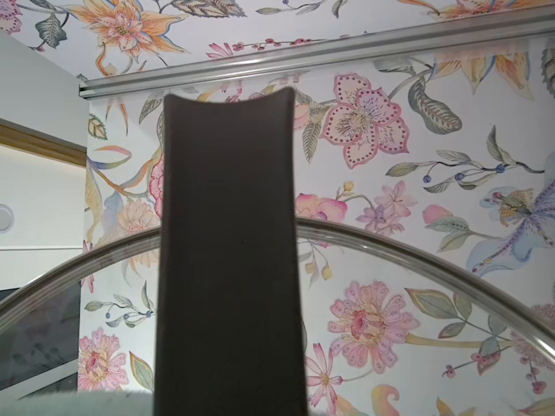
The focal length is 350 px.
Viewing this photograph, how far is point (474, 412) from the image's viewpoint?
23.25 inches

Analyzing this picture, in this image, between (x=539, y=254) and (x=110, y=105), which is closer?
(x=539, y=254)

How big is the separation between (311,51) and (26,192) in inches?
70.59

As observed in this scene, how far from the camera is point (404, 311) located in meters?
0.63

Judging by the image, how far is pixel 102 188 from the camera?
796 millimetres

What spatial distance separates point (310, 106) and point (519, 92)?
325 mm

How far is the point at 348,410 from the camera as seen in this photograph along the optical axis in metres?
0.63

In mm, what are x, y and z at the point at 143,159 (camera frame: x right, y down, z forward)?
(-315, -105, 776)

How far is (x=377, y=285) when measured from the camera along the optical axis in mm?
639

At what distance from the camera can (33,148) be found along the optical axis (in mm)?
1755

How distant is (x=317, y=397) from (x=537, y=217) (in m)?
0.45

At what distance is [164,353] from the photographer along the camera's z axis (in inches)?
2.77

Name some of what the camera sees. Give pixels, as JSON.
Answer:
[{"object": "glass", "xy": [443, 342]}]

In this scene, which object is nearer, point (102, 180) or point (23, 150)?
point (102, 180)

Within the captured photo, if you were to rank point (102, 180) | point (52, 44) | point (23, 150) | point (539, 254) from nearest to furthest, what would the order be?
1. point (539, 254)
2. point (52, 44)
3. point (102, 180)
4. point (23, 150)

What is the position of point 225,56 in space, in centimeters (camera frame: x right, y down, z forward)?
(-10.8, -27.9, 70.0)

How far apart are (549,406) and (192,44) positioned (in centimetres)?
81.6

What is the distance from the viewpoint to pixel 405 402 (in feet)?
2.01
